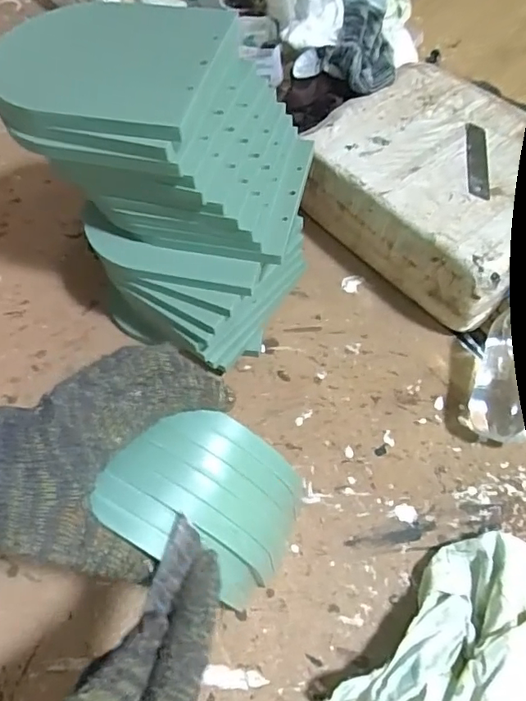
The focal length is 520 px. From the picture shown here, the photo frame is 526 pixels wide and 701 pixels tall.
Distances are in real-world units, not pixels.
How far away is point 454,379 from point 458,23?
0.550 m

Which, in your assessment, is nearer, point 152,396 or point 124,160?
point 152,396

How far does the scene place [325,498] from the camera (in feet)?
1.474

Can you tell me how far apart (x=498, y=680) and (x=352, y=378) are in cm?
26.0

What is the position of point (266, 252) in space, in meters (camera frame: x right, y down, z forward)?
(0.003, -0.080, 0.429)

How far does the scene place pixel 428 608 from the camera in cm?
37.7

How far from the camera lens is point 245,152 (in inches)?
16.83

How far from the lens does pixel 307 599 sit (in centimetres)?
40.9

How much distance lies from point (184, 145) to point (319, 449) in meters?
0.277

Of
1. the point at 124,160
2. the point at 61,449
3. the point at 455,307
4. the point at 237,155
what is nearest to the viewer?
the point at 61,449

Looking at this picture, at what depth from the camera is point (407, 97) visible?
0.548 m

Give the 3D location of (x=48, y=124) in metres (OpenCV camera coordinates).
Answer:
(-0.153, -0.162, 0.373)

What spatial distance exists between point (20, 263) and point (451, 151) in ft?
1.579

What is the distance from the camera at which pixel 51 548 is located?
26.0 cm

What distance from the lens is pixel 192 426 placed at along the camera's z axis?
301mm

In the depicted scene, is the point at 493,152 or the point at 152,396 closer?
the point at 152,396

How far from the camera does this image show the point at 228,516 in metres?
0.294

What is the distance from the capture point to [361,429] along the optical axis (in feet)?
1.573

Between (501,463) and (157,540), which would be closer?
(157,540)

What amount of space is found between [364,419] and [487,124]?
12.63 inches

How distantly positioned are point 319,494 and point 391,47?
49.6 centimetres

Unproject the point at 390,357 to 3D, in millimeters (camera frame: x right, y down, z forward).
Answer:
(126, 7, 516)

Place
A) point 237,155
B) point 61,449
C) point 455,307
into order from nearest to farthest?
1. point 61,449
2. point 237,155
3. point 455,307
